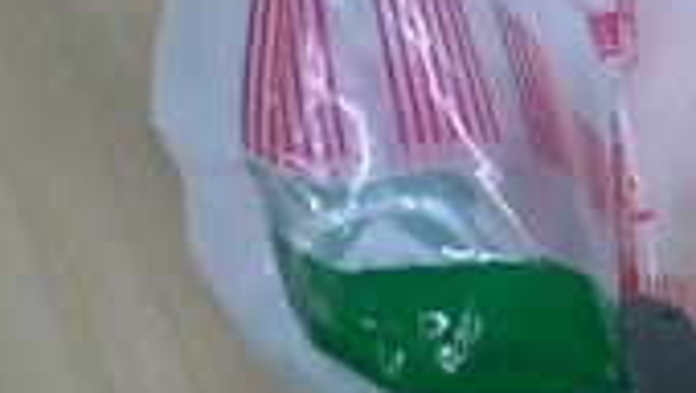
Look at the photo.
the surface at x=128, y=42 camera distance = 0.323 metres.
the surface at x=472, y=202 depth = 0.080 metres.
the surface at x=153, y=378 camera distance = 0.240 metres.
